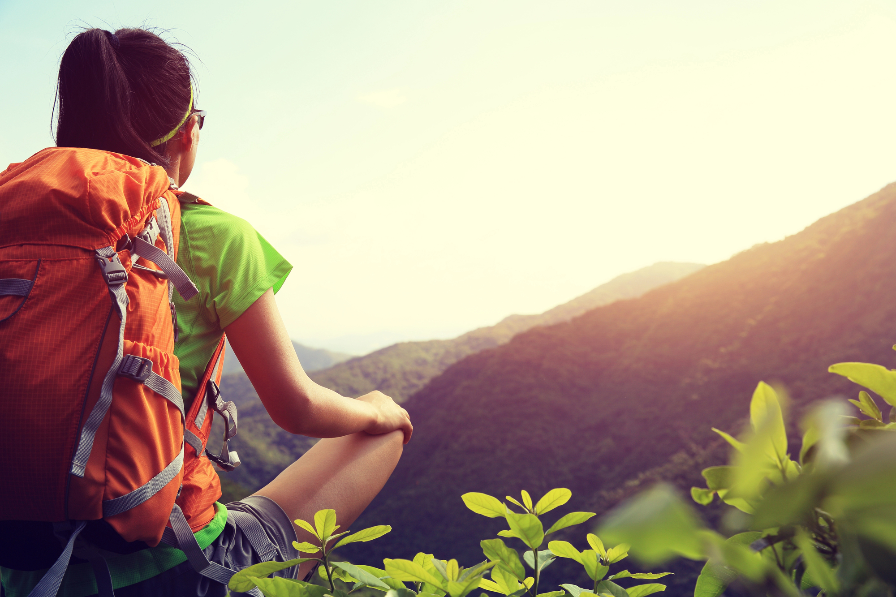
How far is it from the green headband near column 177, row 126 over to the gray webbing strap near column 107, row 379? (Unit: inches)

21.1 in

